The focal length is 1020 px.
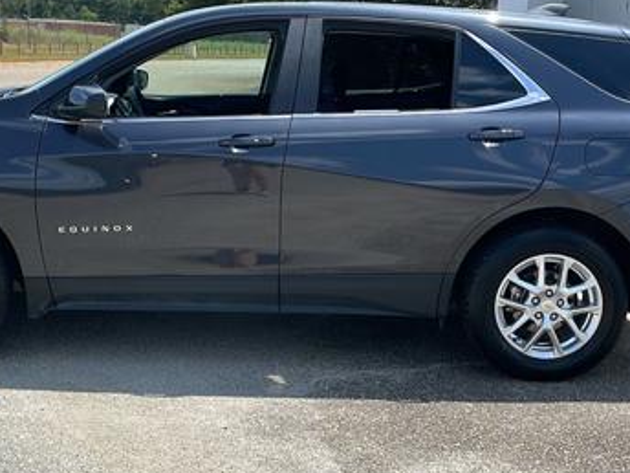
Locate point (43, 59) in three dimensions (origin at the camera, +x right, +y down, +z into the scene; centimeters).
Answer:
(-1345, -875, 4961)

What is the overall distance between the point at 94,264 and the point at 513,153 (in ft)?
6.68

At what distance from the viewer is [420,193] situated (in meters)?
4.78

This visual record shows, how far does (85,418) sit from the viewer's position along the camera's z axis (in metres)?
4.29

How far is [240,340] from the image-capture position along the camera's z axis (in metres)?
5.43

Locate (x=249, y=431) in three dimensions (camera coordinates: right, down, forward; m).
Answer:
(-0.27, 0.81, 4.24)

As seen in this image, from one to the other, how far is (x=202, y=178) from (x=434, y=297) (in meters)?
1.25

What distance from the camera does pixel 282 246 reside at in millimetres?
4780

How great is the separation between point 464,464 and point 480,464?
7 cm

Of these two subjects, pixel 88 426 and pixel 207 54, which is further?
pixel 207 54

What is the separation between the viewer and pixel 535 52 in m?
4.97

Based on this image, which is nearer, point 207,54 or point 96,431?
point 96,431

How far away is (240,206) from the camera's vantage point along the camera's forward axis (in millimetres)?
4736

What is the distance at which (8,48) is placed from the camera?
57157 mm

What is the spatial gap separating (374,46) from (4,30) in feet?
200

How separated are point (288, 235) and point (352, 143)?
1.71 ft

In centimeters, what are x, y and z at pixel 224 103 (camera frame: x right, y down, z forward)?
(-47, -69, 527)

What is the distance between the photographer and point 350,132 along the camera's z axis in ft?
15.7

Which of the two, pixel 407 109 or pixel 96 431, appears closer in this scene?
pixel 96 431

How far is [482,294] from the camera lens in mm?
4885

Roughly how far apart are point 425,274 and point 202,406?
48.5 inches
